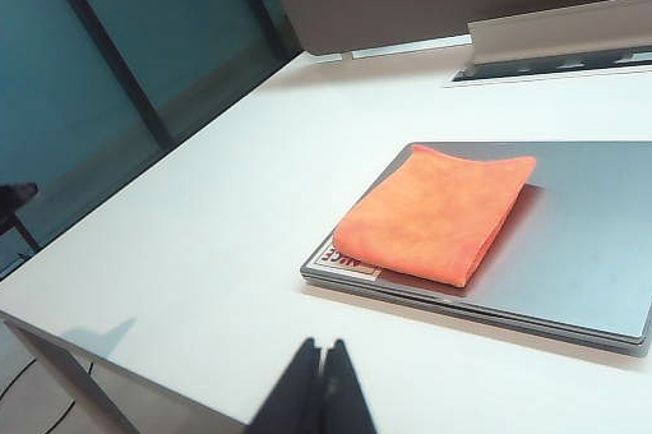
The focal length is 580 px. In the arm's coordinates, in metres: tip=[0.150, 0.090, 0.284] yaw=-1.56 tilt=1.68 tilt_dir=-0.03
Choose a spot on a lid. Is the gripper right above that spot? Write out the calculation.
Lid: pixel (590, 230)
Where the gripper would land: below the picture
Offset right in the picture ≈ 0.100 m
Offset up in the picture ≈ 0.331 m
Picture right, in the arm's axes = (cos(yaw), sin(yaw)) = (cos(-1.56), sin(-1.56)) = (0.011, -1.000)
Picture up, in the arm's axes = (-sin(yaw), cos(yaw)) = (1.000, 0.011)
Move = offset right * picture right + offset up * picture up = 0.100 * (0.011, -1.000) + 0.331 * (1.000, 0.011) = (0.332, -0.096) m
New position = tip + move = (0.150, 0.090) + (0.332, -0.096) = (0.482, -0.006) m
Distance to move = sqrt(0.332^2 + (-0.096)^2) = 0.346 m
Lined up (within 0.02 m)? 0.346 >= 0.02, so no
